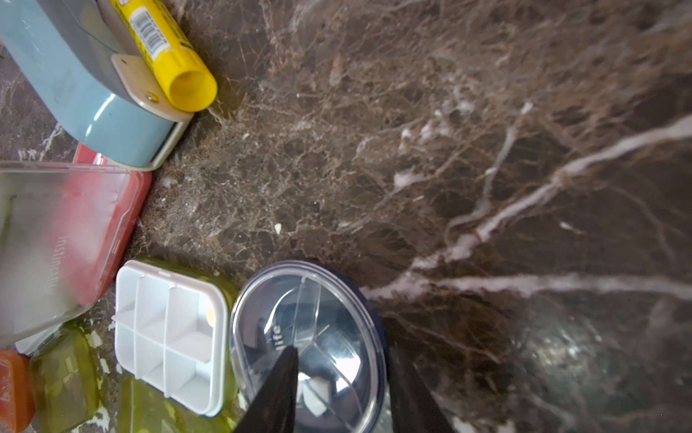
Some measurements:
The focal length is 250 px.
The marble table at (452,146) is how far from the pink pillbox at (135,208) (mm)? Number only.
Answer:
189
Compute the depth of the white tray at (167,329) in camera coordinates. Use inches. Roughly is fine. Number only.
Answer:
5
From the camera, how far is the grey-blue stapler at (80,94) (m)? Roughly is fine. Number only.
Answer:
0.11
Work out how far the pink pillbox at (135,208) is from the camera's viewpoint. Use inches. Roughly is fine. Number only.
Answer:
6
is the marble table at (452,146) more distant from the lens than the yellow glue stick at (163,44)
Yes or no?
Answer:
no
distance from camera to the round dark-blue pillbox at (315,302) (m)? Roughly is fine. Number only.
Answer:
0.10
